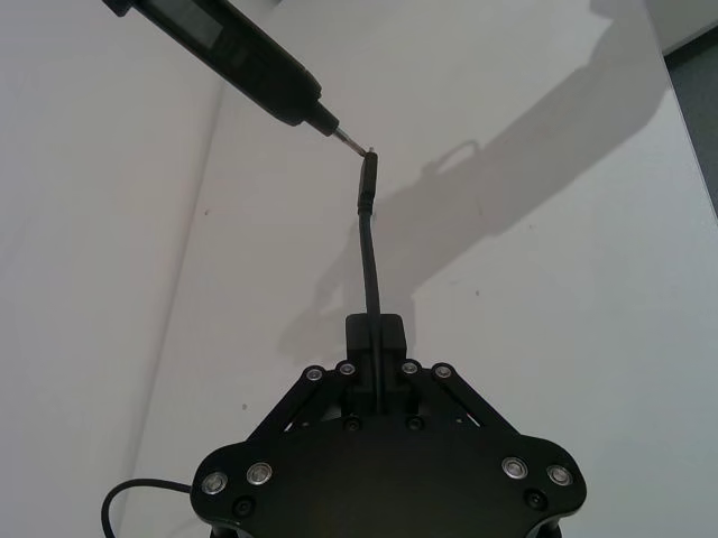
<question>Depth reading at the surface at (503, 87)?</question>
<answer>Around 37.2 centimeters.</answer>
<question>Depth to the surface at (514, 372), please.</question>
<answer>Around 26.4 centimeters.</answer>
<question>the surface at (559, 232) or the surface at (434, 150) nearer to camera</question>
<answer>The surface at (559, 232).</answer>
<question>What's the range from the camera to the surface at (656, 151)?</question>
<answer>Around 26.6 centimeters.</answer>
<question>In three-dimensional space, how far apart are the surface at (622, 27) and the surface at (514, 372)?</question>
<answer>Around 26.7 centimeters.</answer>
<question>Give me the depth of the surface at (622, 27).</question>
<answer>Around 32.1 centimeters.</answer>
<question>The surface at (40, 176) — depth?</question>
<answer>Around 54.0 centimeters.</answer>
